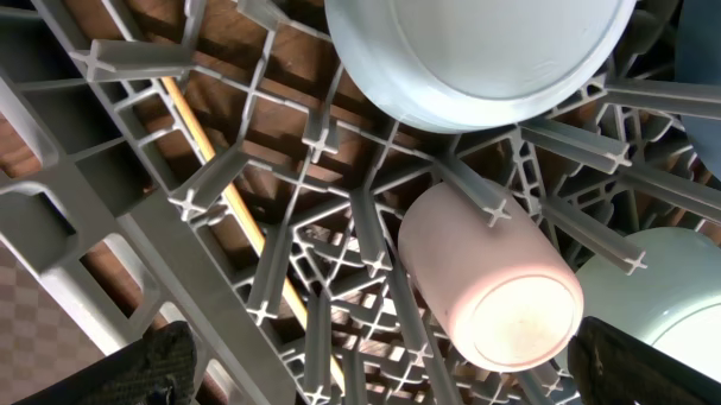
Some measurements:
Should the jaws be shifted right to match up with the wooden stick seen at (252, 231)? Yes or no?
no

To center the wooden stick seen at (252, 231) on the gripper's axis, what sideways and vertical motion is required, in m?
Shift 0.074 meters to the left and 0.033 meters down.

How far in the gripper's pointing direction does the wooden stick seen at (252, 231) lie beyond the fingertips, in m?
Still 0.129 meters.

